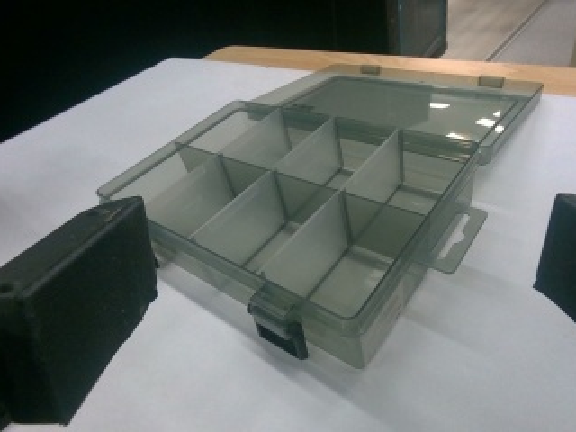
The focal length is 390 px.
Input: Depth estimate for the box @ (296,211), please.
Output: Somewhere near 0.238 meters.
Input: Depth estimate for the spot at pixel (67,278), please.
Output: Somewhere near 0.063 meters.
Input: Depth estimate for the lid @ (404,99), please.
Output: Somewhere near 0.338 meters.
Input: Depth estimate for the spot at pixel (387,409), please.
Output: Somewhere near 0.153 meters.
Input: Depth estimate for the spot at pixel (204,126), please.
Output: Somewhere near 0.299 meters.
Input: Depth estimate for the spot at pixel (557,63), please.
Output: Somewhere near 1.716 meters.
